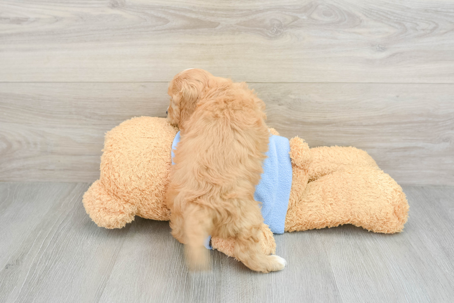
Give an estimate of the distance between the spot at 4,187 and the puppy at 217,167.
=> 0.525 m
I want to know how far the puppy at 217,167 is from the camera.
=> 0.573 m
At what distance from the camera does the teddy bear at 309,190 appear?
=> 0.723 m
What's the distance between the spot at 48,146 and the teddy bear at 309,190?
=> 0.515 m
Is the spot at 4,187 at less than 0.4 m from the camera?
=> No
